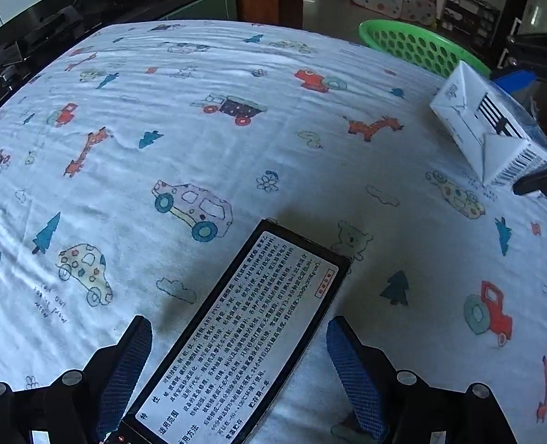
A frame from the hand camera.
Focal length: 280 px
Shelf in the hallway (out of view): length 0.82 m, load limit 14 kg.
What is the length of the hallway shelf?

0.82 m

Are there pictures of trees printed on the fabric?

Yes, small trees are printed on it.

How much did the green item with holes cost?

The photo can't tell us that.

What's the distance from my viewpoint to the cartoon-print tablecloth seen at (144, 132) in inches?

Roughly 7.3 in from the viewpoint.

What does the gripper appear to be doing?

Gripping or picking up a dark-edged rectangular object.

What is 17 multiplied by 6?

102

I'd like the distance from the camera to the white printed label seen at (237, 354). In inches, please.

About 3.7 in from the camera.

